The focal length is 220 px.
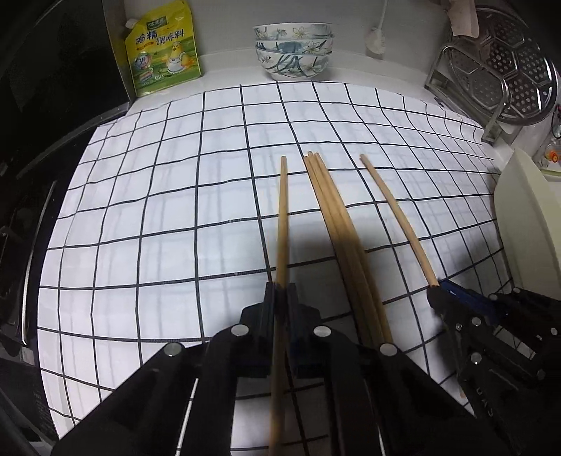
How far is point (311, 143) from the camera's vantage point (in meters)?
0.195

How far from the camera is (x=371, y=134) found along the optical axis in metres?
0.212

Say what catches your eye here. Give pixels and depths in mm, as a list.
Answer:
- checked cloth (158, 196): 159 mm

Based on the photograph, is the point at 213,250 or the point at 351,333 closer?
the point at 351,333

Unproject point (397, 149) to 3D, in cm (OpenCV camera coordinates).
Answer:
(13.3, -9.7, 20.4)

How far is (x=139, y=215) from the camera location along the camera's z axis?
15.0cm

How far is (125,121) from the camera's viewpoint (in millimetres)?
204

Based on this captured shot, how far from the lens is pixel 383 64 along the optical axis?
1.068 feet

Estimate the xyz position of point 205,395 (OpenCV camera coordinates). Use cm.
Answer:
(-2.1, 4.5, 4.5)

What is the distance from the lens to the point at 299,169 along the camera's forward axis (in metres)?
0.177

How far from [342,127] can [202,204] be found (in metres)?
0.172

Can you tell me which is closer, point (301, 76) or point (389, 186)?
point (389, 186)

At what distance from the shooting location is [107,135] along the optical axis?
19.2 centimetres

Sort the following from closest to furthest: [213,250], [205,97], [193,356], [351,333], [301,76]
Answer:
[193,356], [351,333], [213,250], [205,97], [301,76]

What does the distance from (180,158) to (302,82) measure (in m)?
0.186

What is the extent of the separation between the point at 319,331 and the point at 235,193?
0.402 feet

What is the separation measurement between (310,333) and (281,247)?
0.233 feet

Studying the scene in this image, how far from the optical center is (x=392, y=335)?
0.383 ft
